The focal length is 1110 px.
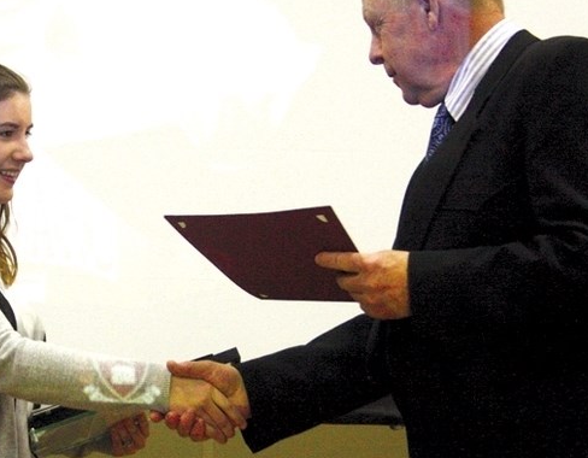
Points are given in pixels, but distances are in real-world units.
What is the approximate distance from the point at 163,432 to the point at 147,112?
940 mm

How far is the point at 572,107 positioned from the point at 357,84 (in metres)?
1.51

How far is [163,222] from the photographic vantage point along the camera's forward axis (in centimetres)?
305

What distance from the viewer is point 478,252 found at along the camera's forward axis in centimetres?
162

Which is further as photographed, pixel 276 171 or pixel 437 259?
pixel 276 171

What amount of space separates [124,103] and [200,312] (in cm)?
62

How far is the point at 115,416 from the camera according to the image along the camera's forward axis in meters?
2.32

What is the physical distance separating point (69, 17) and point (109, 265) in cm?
71

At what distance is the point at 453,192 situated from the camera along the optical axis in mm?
1704

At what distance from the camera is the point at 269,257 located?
1.85m

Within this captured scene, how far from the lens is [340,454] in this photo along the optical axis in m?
3.26

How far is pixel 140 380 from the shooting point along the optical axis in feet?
7.41

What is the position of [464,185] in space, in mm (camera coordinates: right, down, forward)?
(260, -67, 1692)

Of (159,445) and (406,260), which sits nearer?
(406,260)

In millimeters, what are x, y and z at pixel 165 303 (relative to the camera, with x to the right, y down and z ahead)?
(-352, 203, 3032)

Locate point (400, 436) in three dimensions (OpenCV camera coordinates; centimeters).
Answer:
(31, 61, 327)

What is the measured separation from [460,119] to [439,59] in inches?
9.4

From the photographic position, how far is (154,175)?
10.0 ft

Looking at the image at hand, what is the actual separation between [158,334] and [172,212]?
0.34 meters

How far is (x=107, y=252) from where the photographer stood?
9.97 ft
